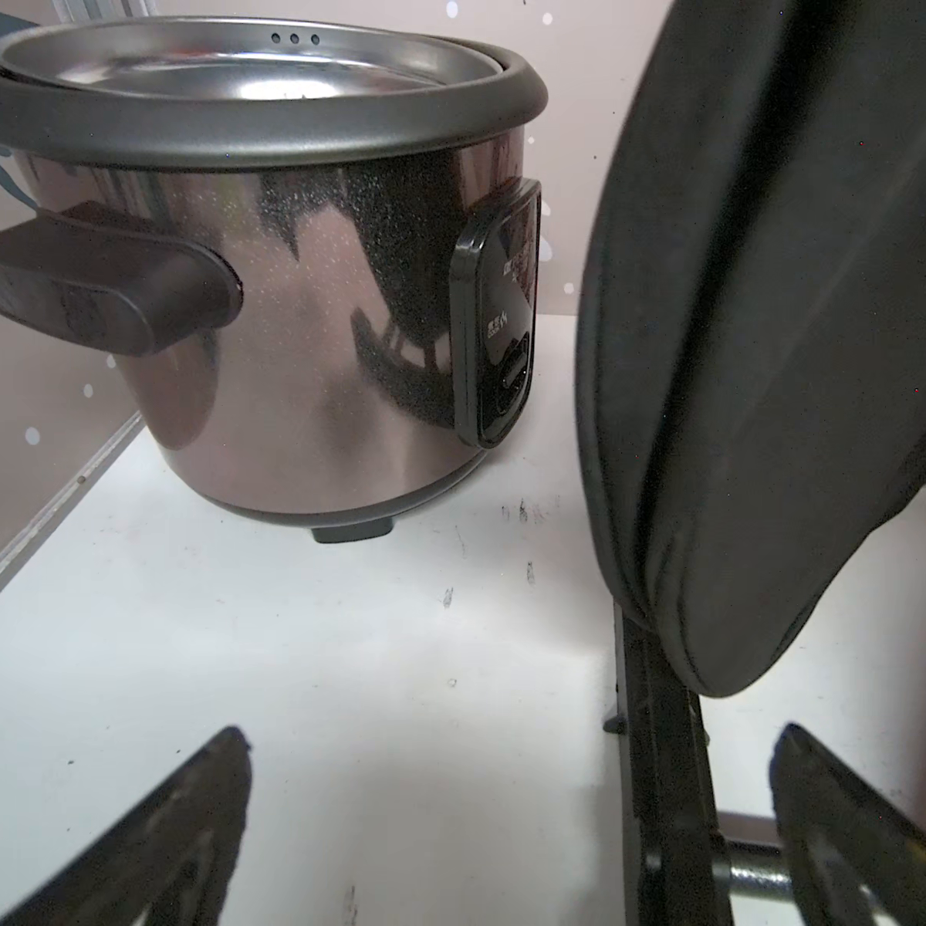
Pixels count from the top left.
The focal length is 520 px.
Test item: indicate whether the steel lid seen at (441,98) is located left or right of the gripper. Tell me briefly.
Left, that's it.
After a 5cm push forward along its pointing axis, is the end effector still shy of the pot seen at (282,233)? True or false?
true
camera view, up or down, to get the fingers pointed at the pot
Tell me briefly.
Direction: up.
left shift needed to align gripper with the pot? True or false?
true
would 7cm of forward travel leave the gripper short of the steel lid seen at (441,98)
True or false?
true
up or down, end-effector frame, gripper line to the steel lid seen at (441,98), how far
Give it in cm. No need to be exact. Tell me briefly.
Approximately 11cm up.
